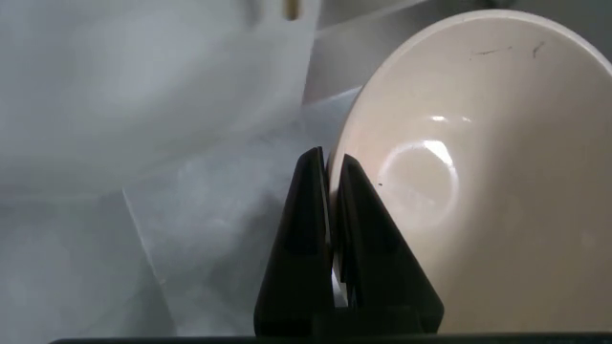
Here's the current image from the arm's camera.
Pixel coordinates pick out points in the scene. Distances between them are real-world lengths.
* **the spot at 463,162 → the spot at 540,110 length:** 42 millimetres
* **the spot at 463,162 camera distance:** 167 millimetres
* **the spot at 417,194 range from camera:** 166 millimetres
* **the spot at 540,110 camera distance:** 147 millimetres
* **more remote of the spot at 388,185 and the spot at 146,182:** the spot at 146,182
